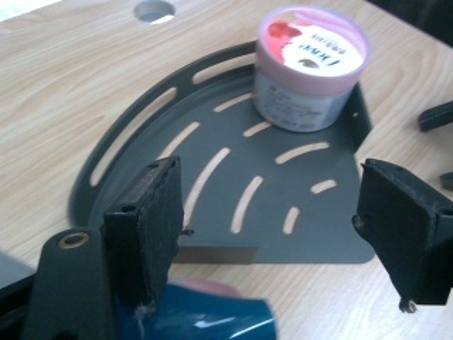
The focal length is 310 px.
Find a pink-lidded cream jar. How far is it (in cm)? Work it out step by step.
Position in the image: (313, 50)
Opposite edges: (257, 65), (360, 72)
Span in pixels = sqrt((360 - 257)**2 + (72 - 65)**2) = 103 px
Real span ~ 8.4 cm
Depth = focal length * real span / span in pixels = 310 * 8.4 / 103 = 25.3 cm
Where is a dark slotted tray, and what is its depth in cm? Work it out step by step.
Position in the image: (266, 173)
Opposite edges: (92, 153), (353, 153)
Span in pixels = 353 - 92 = 261 px
Real span ~ 22.1 cm
Depth = focal length * real span / span in pixels = 310 * 22.1 / 261 = 26.2 cm
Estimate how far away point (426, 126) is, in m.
0.30
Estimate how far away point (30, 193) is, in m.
0.24
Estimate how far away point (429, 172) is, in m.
0.29
